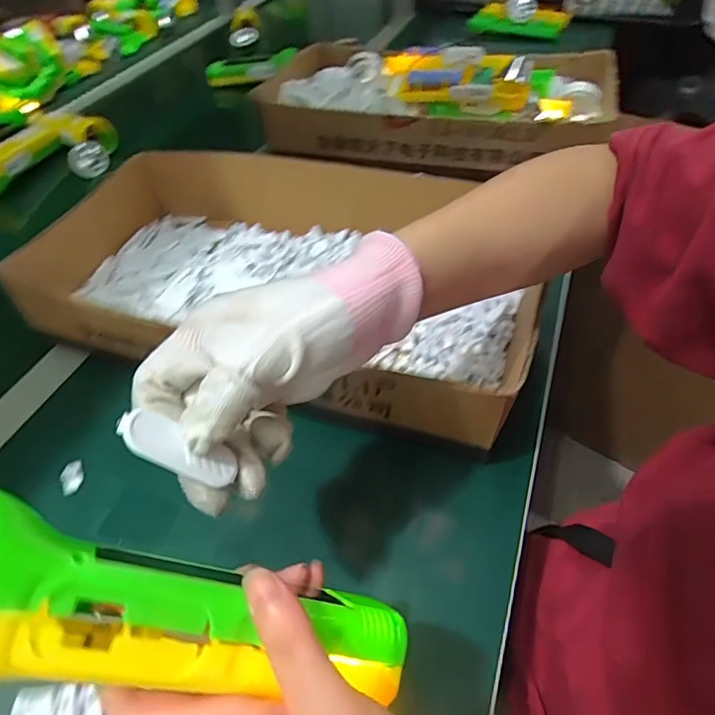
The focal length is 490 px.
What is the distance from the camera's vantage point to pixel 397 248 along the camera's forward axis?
22.8 centimetres

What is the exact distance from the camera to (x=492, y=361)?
1.258 feet

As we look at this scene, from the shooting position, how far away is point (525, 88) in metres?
0.56

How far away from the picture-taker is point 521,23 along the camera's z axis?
960mm

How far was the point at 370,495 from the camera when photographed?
0.35 m

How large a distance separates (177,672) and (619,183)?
307 millimetres

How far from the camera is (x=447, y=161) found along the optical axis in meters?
0.58

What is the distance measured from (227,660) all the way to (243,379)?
9.4 centimetres

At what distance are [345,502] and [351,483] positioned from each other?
0.051 feet

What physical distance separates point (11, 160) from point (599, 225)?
2.531 ft

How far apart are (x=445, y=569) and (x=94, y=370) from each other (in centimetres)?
32.1

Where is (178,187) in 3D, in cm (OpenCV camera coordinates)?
(-19.1, -18.2, 52.4)

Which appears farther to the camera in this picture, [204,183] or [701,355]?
[204,183]

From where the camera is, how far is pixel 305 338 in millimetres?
193

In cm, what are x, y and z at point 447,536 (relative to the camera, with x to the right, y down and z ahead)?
(6.1, 12.1, 33.3)

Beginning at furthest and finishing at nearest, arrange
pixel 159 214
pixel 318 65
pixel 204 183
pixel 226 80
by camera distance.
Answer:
pixel 226 80 → pixel 318 65 → pixel 159 214 → pixel 204 183

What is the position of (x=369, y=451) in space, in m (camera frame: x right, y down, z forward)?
(0.009, 0.071, 0.370)

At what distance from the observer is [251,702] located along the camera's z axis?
0.518ft

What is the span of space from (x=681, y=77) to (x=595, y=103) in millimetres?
1053

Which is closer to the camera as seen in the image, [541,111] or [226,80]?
[541,111]

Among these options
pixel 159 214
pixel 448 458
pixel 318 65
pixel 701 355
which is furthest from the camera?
pixel 318 65

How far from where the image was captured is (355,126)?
1.927 ft

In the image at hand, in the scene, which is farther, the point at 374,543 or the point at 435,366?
the point at 435,366
